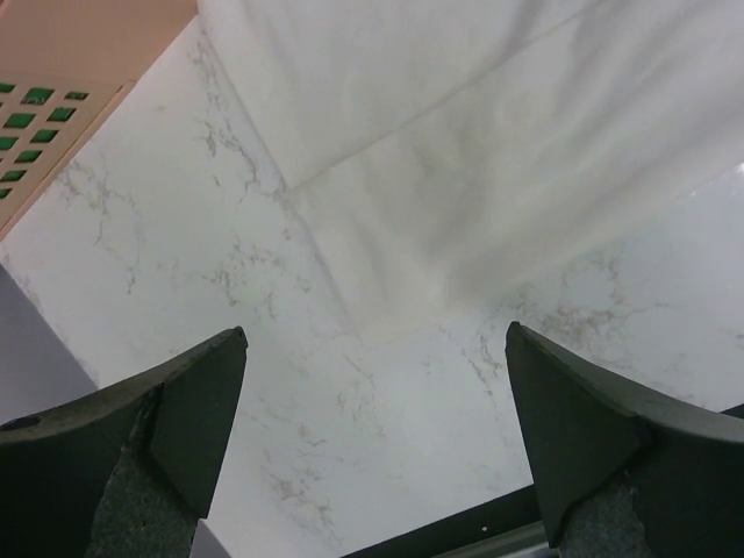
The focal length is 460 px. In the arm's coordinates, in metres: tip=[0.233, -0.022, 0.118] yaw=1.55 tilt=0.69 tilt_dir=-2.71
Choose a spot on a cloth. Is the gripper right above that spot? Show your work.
Cloth: at (460, 144)
Where the gripper would land: (443, 265)
Offset right in the image ≈ 0.007 m
Offset up in the image ≈ 0.063 m
Image right, in the arm's axes = (cos(yaw), sin(yaw)) = (cos(1.55), sin(1.55)) = (0.021, 1.000)
Image up, in the arm's axes = (-sin(yaw), cos(yaw)) = (-1.000, 0.021)
Move = offset right × image right + offset up × image up = 0.007 × (0.021, 1.000) + 0.063 × (-1.000, 0.021) = (-0.063, 0.008) m
New position = tip + move = (0.233, -0.022) + (-0.063, 0.008) = (0.170, -0.014) m
Length of the move = √((-0.063)² + 0.008²) = 0.064 m
Lined up (within 0.02 m)? 0.064 ≥ 0.02, so no
